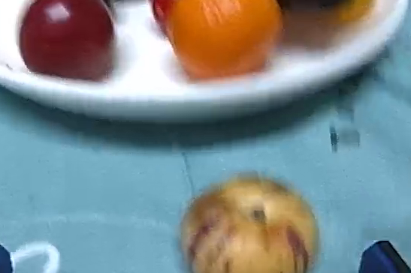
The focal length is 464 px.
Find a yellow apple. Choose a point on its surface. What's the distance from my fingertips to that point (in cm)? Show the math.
Where the fingertips would meet: at (182, 236), depth ≈ 13.1 cm
Yellow apple: at (248, 237), depth ≈ 12.1 cm
Forward = object depth − fingertip depth = 12.1 − 13.1 = -1.0 cm
Right of the fingertips ≈ 1.8 cm
Down from the fingertips ≈ -0.2 cm
Total distance = √(forward² + right² + down²) = √((-1.0)² + 1.8² + (-0.2)²) = 2.1 cm
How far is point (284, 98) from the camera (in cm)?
16.4
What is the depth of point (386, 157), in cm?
17.0
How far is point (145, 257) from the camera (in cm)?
14.4
